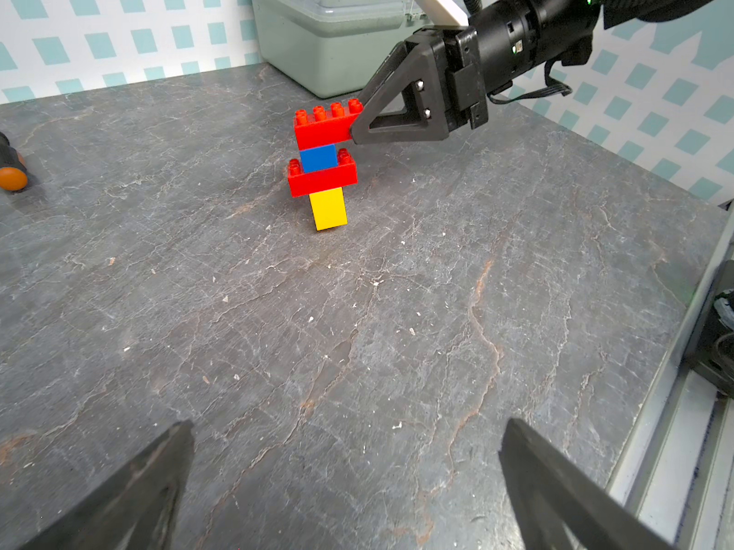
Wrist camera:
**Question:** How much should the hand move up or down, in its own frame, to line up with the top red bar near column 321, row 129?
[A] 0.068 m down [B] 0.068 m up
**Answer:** [B] 0.068 m up

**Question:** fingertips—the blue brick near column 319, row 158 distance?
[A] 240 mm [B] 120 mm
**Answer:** [A] 240 mm

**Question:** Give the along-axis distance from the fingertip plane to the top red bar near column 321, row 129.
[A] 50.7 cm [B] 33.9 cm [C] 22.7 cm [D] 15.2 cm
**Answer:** [C] 22.7 cm

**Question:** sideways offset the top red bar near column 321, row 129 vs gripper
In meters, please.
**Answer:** 0.020 m left

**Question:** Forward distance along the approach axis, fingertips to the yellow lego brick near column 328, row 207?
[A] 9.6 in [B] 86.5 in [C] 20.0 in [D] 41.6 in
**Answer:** [A] 9.6 in

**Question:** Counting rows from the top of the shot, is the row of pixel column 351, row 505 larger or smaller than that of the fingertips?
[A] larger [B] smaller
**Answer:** [A] larger

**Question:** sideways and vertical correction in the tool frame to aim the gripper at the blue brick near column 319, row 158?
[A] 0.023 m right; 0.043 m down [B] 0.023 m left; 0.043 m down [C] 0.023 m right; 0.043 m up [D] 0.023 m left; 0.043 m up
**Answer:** [D] 0.023 m left; 0.043 m up

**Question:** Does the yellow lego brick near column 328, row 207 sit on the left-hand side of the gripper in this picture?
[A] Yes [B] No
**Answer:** [A] Yes

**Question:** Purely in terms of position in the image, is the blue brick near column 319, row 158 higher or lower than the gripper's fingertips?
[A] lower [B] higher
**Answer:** [B] higher

